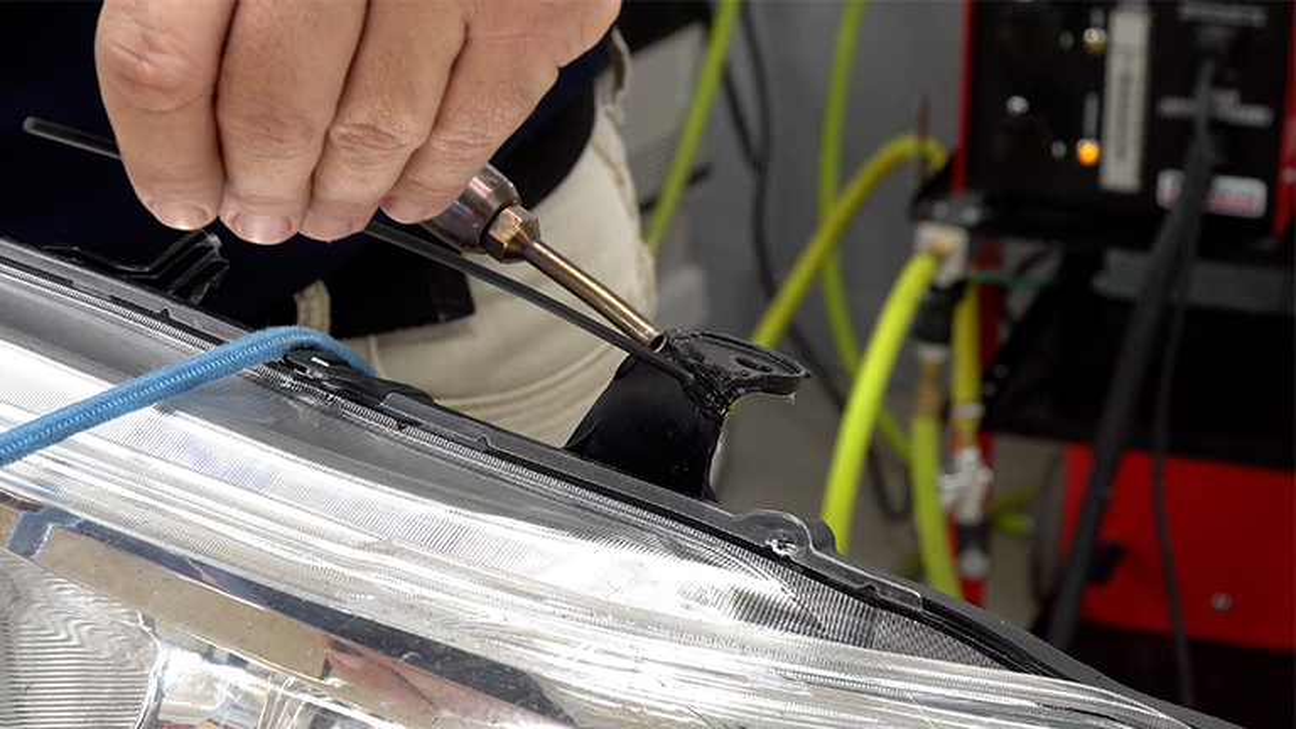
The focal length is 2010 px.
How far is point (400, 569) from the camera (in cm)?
33.3
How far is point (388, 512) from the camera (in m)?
0.344
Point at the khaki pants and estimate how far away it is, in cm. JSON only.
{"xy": [522, 334], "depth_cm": 51.6}
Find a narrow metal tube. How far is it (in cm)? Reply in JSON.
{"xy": [594, 294], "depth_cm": 37.8}
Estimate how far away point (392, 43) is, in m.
0.329
